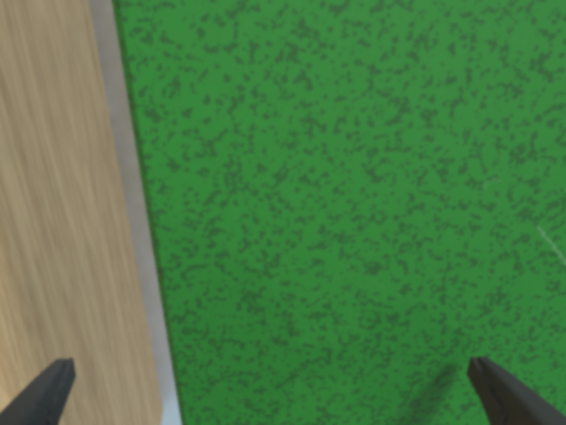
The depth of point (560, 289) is 0.15 m.
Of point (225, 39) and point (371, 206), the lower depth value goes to point (225, 39).
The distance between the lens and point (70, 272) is 0.69 m.
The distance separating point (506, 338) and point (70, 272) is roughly 0.64 m.
